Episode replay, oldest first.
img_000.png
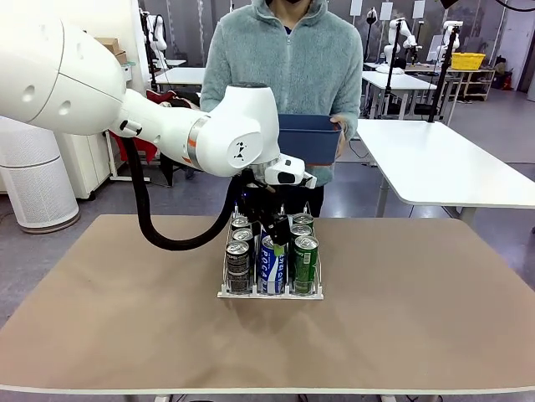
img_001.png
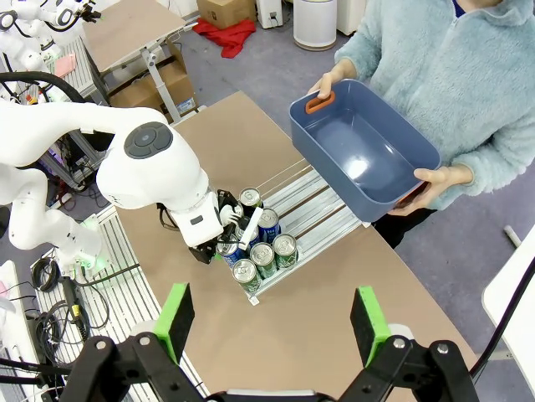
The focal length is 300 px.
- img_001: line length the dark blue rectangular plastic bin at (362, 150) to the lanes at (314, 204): 24.5 cm.
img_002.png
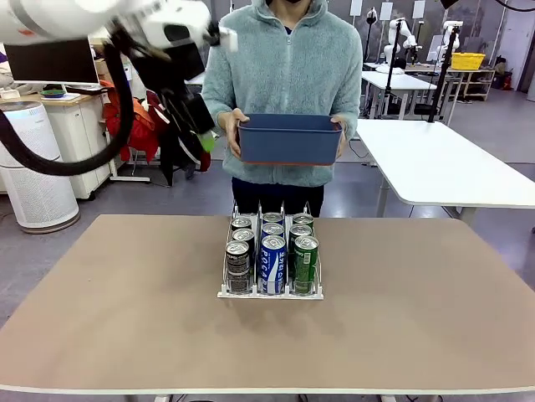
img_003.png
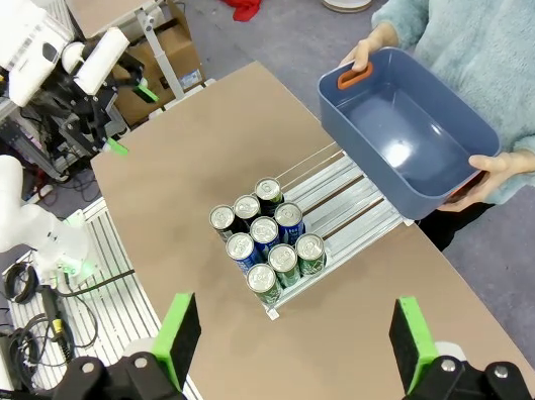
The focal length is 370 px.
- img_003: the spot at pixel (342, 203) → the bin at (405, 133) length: 25.1 cm.
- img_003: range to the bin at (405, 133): 61.5 cm.
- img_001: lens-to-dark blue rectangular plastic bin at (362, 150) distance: 62.7 cm.
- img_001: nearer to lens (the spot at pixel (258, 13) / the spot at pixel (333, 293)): The spot at pixel (333, 293).
